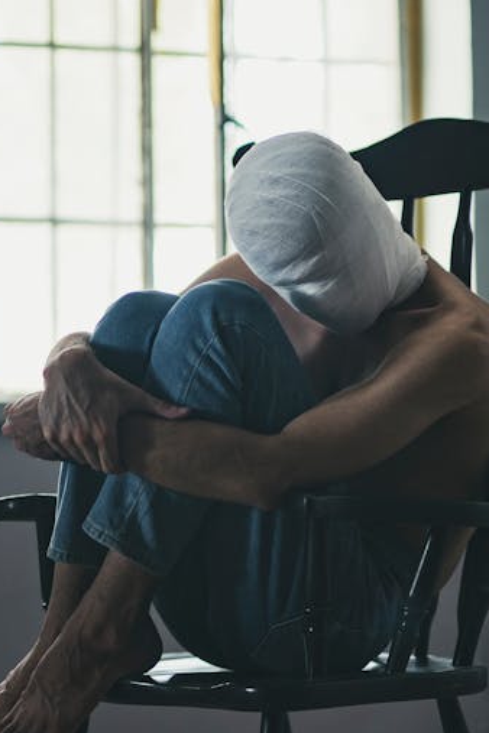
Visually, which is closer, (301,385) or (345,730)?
(301,385)

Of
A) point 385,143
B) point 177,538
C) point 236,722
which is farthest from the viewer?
point 236,722

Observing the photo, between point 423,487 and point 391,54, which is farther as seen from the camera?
point 391,54

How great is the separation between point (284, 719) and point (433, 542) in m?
0.29

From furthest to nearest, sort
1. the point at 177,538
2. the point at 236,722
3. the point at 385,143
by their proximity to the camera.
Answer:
the point at 236,722
the point at 385,143
the point at 177,538

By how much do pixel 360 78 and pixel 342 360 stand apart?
1.79 m

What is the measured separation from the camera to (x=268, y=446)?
1.99m

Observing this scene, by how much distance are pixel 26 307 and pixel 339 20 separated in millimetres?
971

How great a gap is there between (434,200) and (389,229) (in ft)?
5.67

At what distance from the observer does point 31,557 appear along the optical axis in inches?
140

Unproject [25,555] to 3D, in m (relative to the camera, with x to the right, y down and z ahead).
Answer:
(-0.44, 0.38, 3.57)

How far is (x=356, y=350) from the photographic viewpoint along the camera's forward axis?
7.79 feet

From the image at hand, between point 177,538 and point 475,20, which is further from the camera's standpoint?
point 475,20

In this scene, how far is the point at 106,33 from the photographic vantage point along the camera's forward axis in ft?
13.0

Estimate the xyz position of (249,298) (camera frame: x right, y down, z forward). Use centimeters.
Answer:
(1, -8, 204)

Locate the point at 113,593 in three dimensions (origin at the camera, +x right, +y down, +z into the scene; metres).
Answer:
(-0.15, 0.26, 2.04)

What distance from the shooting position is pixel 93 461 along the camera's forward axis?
2.03 m

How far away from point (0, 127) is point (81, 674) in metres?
2.02

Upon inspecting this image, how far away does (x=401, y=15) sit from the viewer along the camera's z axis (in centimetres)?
408

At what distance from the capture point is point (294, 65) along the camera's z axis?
4.01 meters

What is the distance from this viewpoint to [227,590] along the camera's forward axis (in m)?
2.08

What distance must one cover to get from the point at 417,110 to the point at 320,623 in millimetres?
2254

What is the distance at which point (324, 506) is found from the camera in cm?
194
